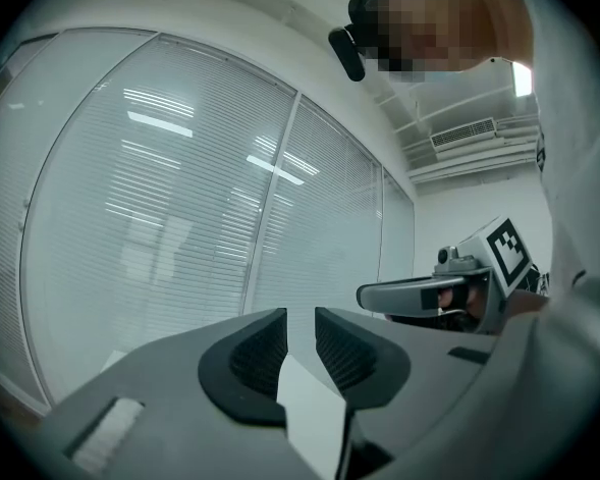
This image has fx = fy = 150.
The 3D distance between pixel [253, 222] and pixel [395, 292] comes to 637 mm.
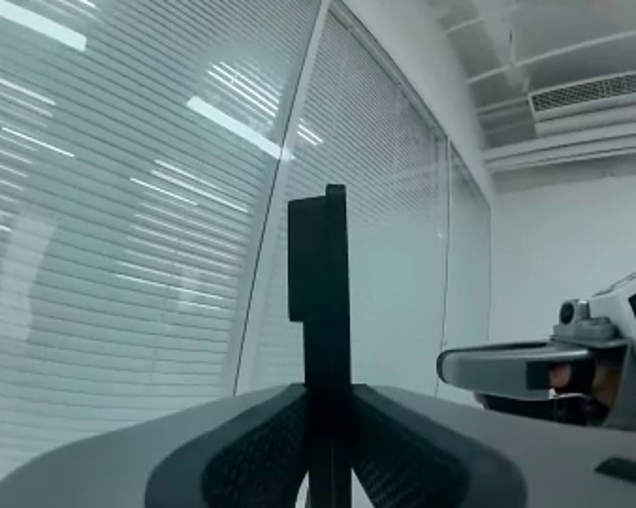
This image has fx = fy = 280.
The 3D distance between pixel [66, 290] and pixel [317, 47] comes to 941 mm.
